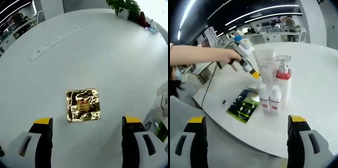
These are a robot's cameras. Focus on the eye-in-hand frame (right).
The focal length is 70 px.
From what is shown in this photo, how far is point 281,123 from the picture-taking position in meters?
0.198

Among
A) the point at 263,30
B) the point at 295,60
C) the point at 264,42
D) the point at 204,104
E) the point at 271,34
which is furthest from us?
the point at 263,30

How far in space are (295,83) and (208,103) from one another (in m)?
0.463

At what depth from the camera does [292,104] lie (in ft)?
0.771

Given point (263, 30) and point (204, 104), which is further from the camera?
point (263, 30)

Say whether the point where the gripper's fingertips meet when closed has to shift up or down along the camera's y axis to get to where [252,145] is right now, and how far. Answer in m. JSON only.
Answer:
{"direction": "down", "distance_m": 0.127}

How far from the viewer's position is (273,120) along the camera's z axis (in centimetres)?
21.3

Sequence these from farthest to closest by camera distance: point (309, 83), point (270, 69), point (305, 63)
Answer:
point (305, 63) > point (309, 83) > point (270, 69)

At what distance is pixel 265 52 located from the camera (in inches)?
6.83

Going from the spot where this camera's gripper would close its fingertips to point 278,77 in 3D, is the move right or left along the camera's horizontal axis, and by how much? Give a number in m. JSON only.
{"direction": "right", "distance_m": 0.063}

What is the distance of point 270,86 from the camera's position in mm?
174

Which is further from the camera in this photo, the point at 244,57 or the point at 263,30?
the point at 263,30

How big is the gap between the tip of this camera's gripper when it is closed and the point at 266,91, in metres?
0.070

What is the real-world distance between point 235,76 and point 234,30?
484.7 cm

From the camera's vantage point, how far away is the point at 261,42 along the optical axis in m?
1.888

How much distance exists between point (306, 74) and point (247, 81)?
0.339 metres

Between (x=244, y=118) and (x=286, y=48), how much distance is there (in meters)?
0.789

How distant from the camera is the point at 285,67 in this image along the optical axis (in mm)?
163

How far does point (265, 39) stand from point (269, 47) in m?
1.209

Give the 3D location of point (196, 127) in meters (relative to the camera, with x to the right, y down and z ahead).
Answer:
(-0.066, 0.052, 0.056)

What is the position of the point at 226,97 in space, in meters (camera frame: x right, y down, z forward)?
(-0.143, 0.068, 0.361)

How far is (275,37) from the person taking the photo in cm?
194.1

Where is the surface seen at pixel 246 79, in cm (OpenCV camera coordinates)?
(-4.3, -2.3, 42.9)

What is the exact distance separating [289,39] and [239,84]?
2923 mm

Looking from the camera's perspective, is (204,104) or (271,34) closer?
(204,104)

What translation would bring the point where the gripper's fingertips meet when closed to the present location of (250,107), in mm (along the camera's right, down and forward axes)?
(-11, 32, 145)

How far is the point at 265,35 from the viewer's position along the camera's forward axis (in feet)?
6.910
